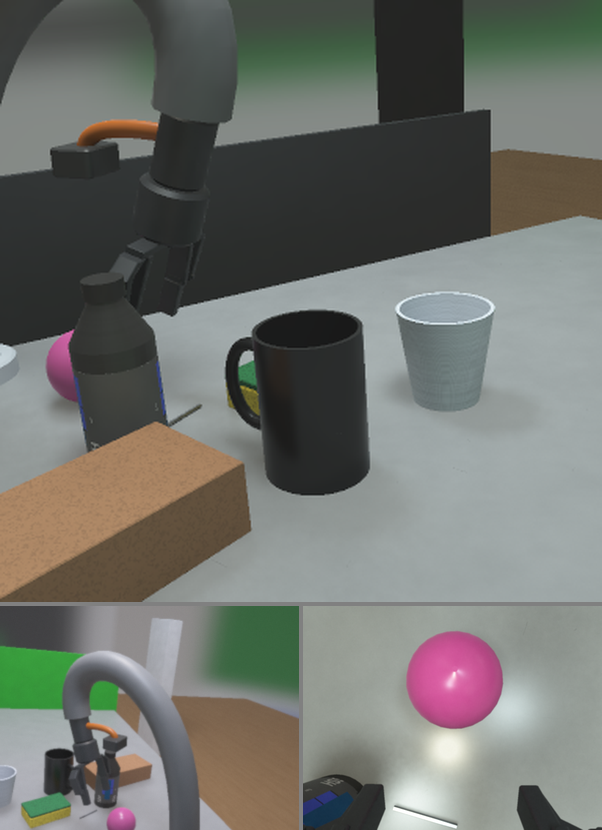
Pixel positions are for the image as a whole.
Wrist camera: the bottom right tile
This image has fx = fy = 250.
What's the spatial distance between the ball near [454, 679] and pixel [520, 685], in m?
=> 0.087 m
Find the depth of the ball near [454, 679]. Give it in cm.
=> 13.9 cm
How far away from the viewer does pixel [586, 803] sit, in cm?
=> 19.9 cm
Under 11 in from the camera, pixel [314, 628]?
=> yes
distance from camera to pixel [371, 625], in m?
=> 0.209 m
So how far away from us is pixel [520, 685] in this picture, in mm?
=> 205 mm
